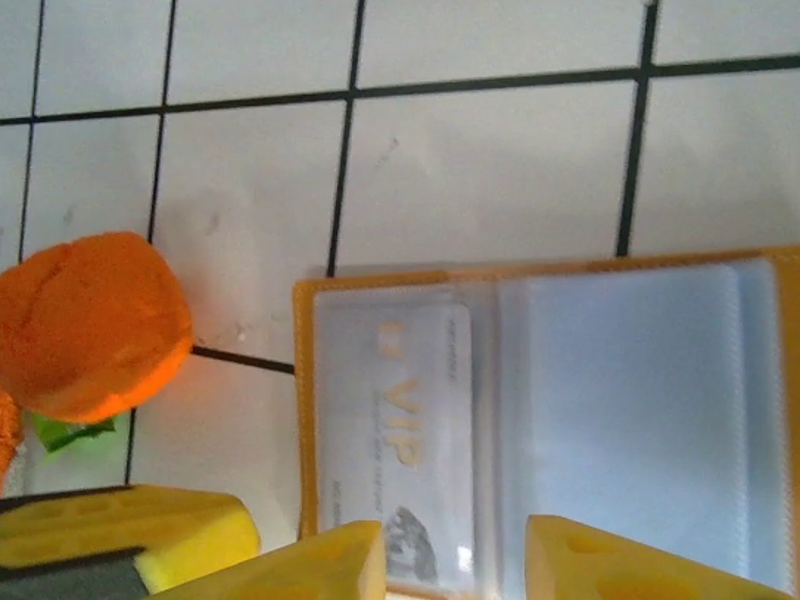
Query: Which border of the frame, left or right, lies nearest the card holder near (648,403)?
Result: Right.
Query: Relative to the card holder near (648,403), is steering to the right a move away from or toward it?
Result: Toward.
